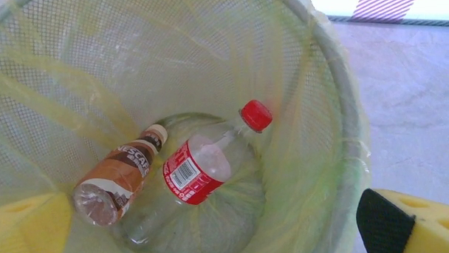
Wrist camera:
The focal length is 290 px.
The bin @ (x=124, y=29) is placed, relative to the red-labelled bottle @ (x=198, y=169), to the left in this shot.
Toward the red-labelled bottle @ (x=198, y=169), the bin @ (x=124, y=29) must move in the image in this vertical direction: down.
